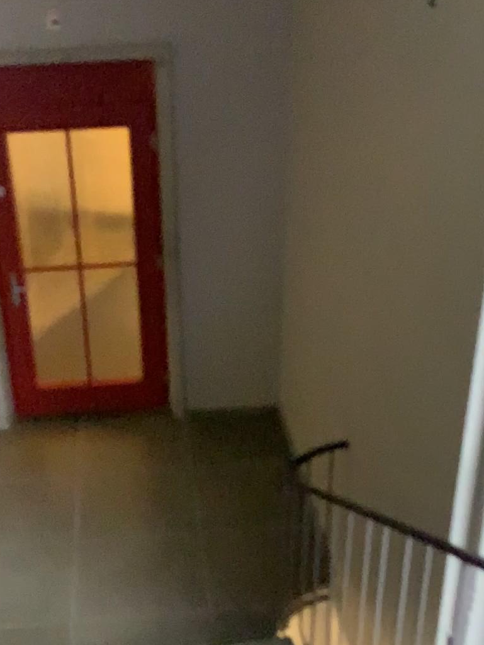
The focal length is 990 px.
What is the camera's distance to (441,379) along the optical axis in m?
3.51

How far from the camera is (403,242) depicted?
12.5 ft

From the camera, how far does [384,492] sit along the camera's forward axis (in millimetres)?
4135

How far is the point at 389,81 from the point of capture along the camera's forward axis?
3907 millimetres

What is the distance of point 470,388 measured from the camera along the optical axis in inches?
122

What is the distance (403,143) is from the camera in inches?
148

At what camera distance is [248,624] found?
15.6 ft
